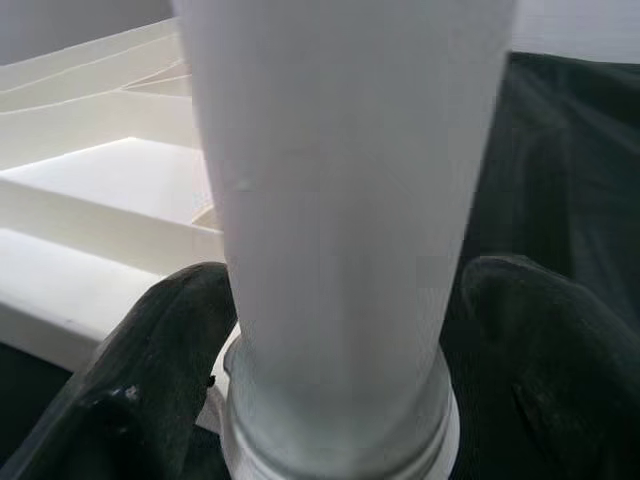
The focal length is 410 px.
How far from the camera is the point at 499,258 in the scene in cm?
8.7

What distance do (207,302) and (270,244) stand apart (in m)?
0.024

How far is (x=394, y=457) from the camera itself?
0.072 m

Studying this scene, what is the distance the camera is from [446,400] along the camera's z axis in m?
0.083

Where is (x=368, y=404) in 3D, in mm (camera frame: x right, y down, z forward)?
(9, 30, 70)

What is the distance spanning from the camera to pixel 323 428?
0.234 ft

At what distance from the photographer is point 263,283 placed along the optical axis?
0.065 m

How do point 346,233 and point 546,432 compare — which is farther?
point 546,432

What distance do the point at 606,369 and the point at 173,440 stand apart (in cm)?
6.8

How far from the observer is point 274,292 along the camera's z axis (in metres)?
0.064

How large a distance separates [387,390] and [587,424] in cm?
3.0

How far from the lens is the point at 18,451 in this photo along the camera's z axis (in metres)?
0.054

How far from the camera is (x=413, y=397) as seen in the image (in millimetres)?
76

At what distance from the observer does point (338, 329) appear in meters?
0.062

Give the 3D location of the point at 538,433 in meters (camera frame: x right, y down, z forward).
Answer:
(0.046, 0.041, 0.084)

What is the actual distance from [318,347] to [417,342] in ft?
0.061

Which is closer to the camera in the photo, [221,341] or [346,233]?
[346,233]

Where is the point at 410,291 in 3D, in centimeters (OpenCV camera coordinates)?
(1.4, 0.9, 6.4)

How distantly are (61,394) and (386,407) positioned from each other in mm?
52

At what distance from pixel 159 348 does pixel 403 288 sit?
0.039m
